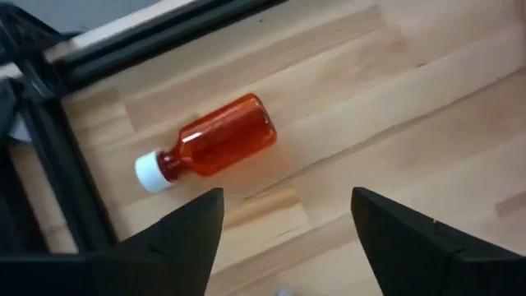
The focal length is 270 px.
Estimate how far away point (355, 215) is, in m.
0.10
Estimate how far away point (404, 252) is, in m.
0.07
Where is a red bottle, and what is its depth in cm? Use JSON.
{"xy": [212, 145], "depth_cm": 19.9}
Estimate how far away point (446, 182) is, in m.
0.22
